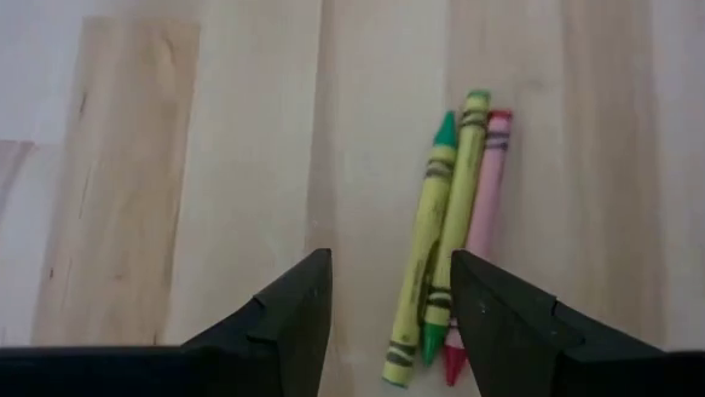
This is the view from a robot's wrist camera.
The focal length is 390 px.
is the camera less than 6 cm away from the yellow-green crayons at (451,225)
nope
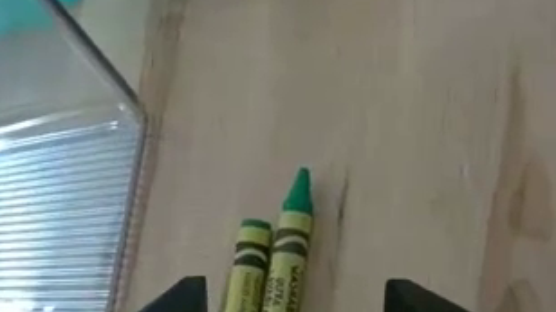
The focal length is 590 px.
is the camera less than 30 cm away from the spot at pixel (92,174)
yep
